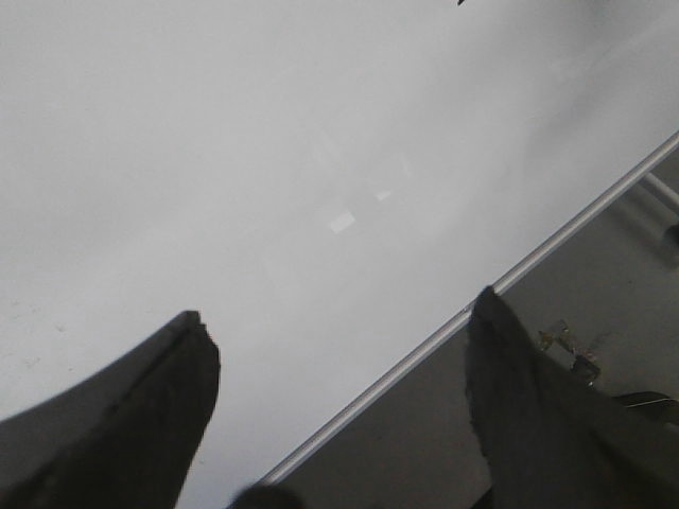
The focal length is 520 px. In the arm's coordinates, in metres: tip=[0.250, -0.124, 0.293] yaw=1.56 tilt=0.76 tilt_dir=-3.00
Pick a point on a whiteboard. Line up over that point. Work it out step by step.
Whiteboard: pixel (314, 174)
Spot straight below the gripper: (390, 446)
Offset right in the picture ≈ -0.038 m
Offset up in the picture ≈ 0.149 m
Picture right, in the arm's axes = (cos(yaw), sin(yaw)) = (cos(1.56), sin(1.56)) = (0.011, 1.000)
Picture up, in the arm's axes = (-sin(yaw), cos(yaw)) = (-1.000, 0.011)
Move = offset right · picture right + offset up · picture up = -0.038 · (0.011, 1.000) + 0.149 · (-1.000, 0.011) = (-0.149, -0.036) m
New position = tip + move = (0.250, -0.124) + (-0.149, -0.036) = (0.101, -0.160) m
Length of the move = √((-0.149)² + (-0.036)²) = 0.153 m
Lined up before moving (within 0.02 m)? 0.153 ≥ 0.02, so no
